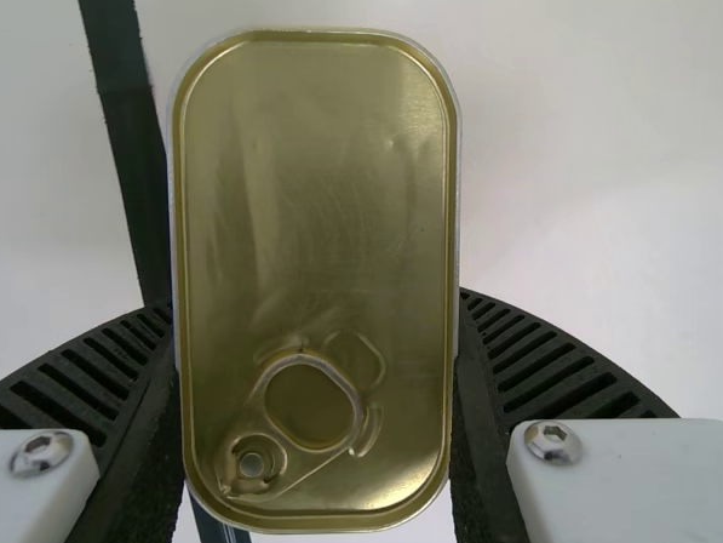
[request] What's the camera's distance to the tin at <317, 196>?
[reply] 8.8 cm, roughly.
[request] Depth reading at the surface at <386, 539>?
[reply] 18.5 cm, roughly.
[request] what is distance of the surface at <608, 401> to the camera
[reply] Roughly 7.5 cm from the viewpoint.
